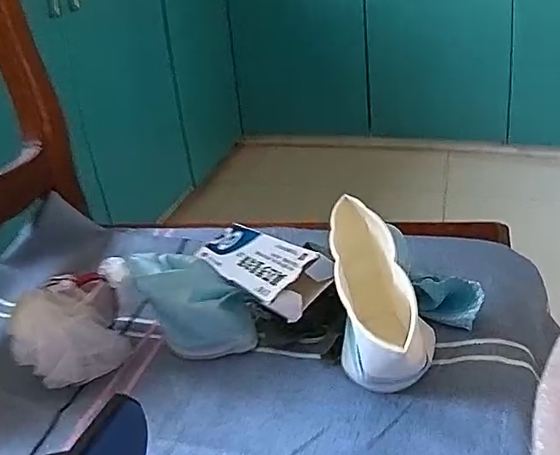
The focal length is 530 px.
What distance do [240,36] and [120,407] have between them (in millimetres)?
1591

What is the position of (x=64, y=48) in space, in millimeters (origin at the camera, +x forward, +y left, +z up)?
(907, 419, 334)

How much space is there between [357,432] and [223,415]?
7.5 cm

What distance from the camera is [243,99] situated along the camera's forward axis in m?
1.67

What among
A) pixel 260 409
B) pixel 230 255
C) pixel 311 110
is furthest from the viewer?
pixel 311 110

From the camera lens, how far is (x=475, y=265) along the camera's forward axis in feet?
1.15

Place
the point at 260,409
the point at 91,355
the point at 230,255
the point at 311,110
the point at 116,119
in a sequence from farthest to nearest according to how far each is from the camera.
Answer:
the point at 311,110 → the point at 116,119 → the point at 230,255 → the point at 91,355 → the point at 260,409

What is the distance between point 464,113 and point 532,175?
276 millimetres

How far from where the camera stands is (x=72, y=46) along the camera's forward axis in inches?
36.65

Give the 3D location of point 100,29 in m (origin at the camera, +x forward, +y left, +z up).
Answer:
(1.003, 0.384, 0.405)

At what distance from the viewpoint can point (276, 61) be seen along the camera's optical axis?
157.4 cm

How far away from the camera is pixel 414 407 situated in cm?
26.1

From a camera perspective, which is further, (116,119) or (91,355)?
(116,119)

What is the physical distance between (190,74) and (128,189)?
398mm

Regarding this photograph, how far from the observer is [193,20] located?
135.6 centimetres

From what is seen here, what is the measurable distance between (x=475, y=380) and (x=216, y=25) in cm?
142.3

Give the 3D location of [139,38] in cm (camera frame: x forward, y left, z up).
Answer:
(114.2, 33.4, 43.2)

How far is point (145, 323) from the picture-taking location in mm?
364

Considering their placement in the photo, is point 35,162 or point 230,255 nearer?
point 230,255

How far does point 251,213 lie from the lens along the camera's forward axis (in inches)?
54.08

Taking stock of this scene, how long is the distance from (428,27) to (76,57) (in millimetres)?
952

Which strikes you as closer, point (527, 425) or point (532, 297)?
point (527, 425)

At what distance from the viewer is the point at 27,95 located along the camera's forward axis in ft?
1.46
